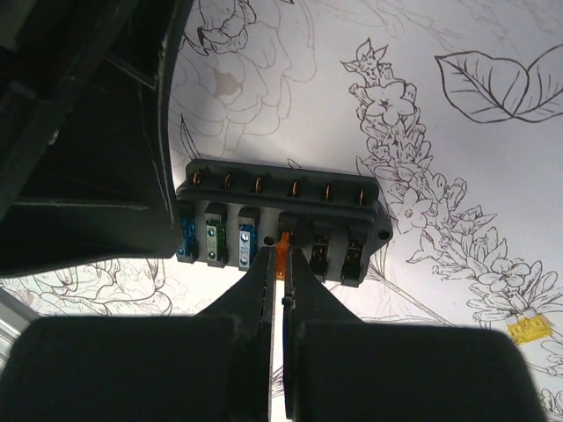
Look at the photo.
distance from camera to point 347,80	14.7 centimetres
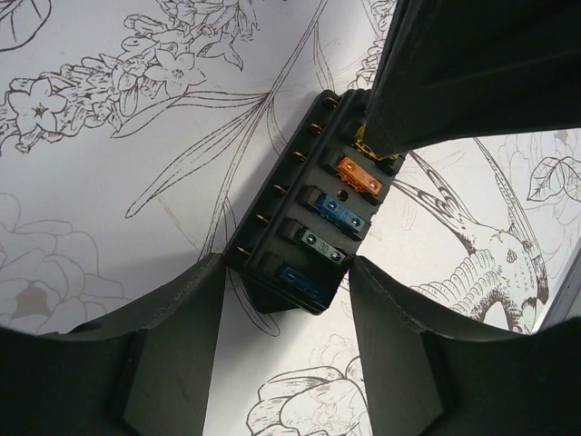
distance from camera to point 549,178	22.8 centimetres
